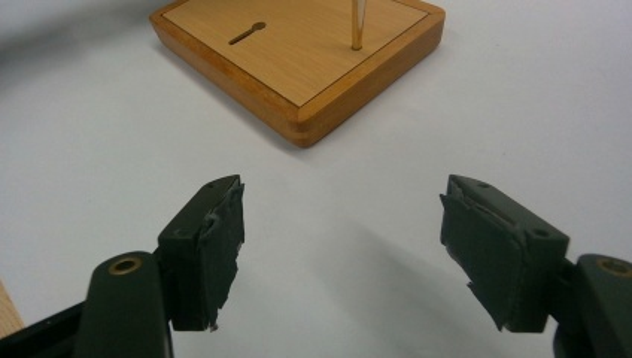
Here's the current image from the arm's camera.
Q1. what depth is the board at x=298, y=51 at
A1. Estimated at 18.3 centimeters.

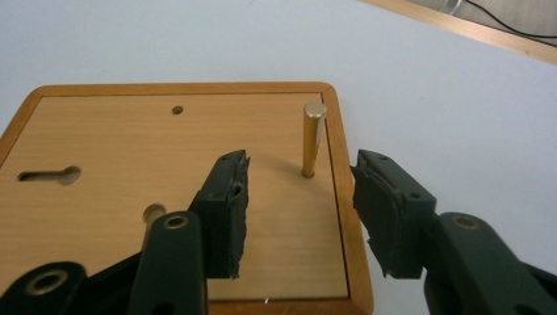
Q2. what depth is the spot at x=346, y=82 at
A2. Estimated at 19.4 centimeters.

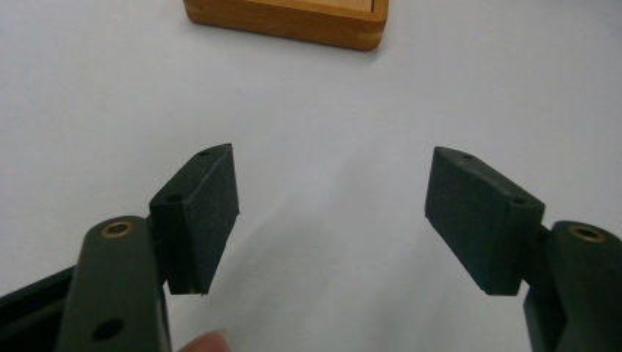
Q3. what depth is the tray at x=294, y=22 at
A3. Estimated at 18.3 centimeters.

